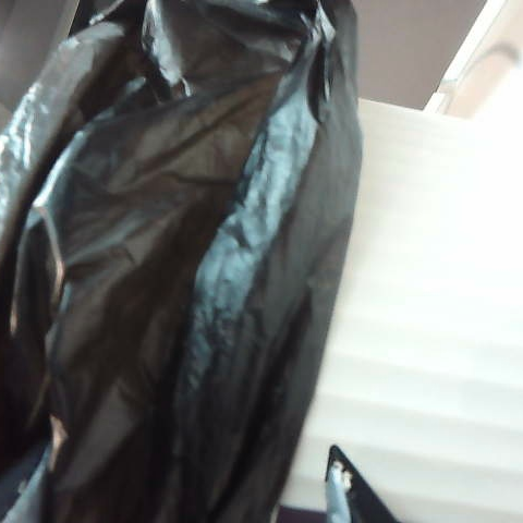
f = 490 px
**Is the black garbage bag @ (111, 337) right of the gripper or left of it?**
I'd say left.

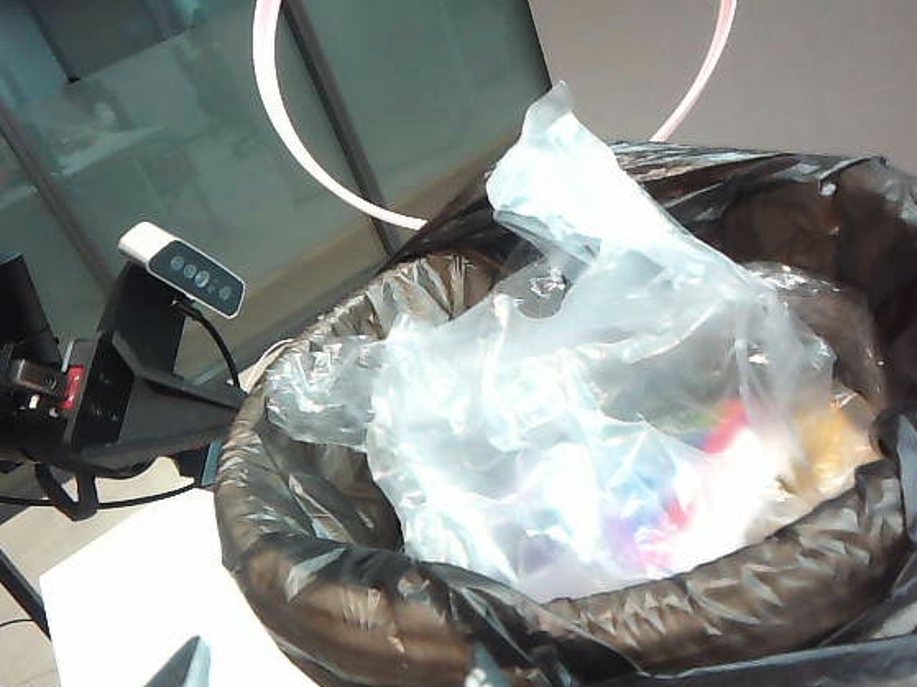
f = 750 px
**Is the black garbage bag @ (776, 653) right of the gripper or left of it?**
I'd say right.

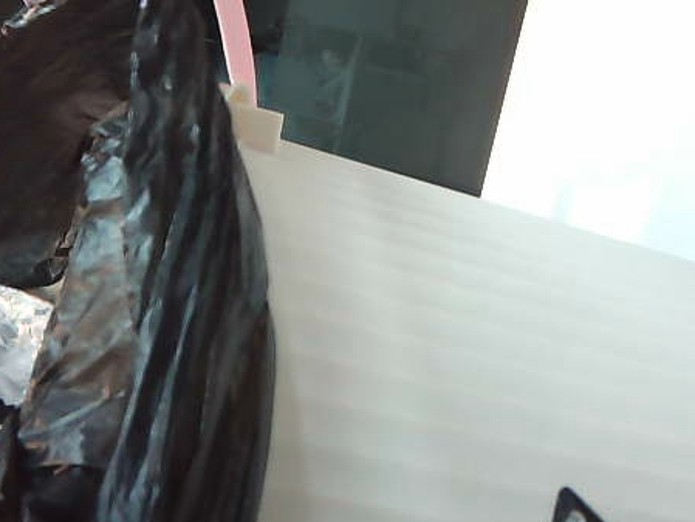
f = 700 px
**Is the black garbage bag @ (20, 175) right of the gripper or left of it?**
I'd say left.

